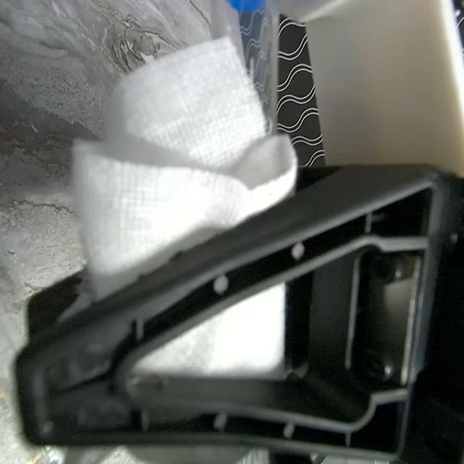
**sideways and vertical correction to aim the gripper at the white tissue @ <178, 175> in millimeters?**
Left: 14 millimeters and up: 73 millimeters.

